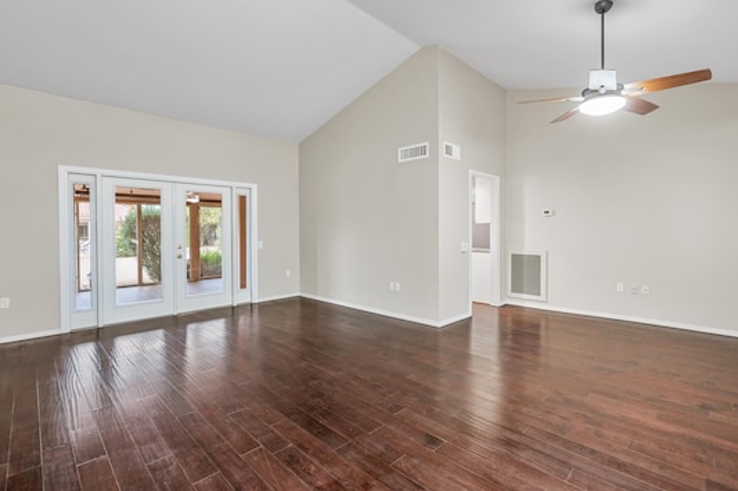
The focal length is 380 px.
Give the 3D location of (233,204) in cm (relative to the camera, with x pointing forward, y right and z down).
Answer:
(638, -228, -71)

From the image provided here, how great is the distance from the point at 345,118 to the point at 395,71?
3.95 ft

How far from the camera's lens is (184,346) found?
429 centimetres

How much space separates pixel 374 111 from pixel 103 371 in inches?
181

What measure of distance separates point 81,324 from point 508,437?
5.27 m

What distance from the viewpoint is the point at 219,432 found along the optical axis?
8.23 ft

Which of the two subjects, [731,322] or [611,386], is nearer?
[611,386]

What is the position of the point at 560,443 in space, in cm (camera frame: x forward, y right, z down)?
(233, 117, 121)

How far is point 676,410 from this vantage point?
2731mm

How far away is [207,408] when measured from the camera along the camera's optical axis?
9.27 ft

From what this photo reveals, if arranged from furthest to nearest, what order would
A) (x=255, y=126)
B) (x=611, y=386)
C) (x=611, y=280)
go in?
1. (x=255, y=126)
2. (x=611, y=280)
3. (x=611, y=386)

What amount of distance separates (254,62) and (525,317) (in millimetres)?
5047

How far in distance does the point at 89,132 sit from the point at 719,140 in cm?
784

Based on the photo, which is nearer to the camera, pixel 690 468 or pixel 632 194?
pixel 690 468

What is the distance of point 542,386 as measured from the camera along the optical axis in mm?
3142

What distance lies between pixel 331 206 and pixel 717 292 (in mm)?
5409

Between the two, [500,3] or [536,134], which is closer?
[500,3]

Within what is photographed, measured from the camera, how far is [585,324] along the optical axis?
503cm

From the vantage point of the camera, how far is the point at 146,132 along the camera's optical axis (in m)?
5.37

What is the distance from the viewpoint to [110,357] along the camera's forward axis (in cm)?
396

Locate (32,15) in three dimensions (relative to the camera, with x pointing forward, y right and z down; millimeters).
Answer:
(3505, -3118, -2139)

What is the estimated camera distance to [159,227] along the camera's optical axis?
18.4 ft

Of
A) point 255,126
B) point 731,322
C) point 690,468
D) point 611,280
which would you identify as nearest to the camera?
point 690,468
